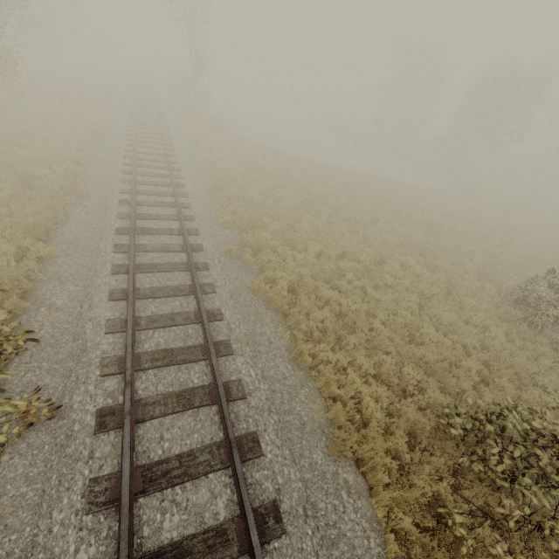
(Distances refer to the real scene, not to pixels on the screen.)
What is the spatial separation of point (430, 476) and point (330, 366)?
2.73m

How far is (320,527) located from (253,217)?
1007cm

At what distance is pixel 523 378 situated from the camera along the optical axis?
7824 millimetres

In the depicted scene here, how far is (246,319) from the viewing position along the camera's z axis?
23.8 feet

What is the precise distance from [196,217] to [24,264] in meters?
5.15

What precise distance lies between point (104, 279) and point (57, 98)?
70.9 ft

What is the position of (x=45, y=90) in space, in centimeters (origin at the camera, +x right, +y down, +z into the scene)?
(-1716, -1389, 2053)

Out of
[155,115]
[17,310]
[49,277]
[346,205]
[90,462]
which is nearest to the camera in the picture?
[90,462]

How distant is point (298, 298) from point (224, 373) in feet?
12.6

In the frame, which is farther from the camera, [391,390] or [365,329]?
[365,329]

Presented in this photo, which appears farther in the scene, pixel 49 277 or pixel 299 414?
pixel 49 277

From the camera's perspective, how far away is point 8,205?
9328 millimetres

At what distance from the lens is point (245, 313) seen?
24.3 feet

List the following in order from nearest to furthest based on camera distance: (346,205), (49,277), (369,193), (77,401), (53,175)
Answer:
1. (77,401)
2. (49,277)
3. (53,175)
4. (346,205)
5. (369,193)

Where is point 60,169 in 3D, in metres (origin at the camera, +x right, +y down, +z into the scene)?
(-9.09, -4.59, 11.61)

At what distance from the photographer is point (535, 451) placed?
445 centimetres

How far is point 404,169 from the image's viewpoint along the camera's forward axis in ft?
101

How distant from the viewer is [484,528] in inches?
191

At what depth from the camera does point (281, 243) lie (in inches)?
443

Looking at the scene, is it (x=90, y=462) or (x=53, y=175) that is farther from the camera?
(x=53, y=175)

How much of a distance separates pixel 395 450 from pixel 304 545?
2.81 m

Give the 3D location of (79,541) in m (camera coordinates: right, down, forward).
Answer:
(-2.50, 3.27, 3.48)
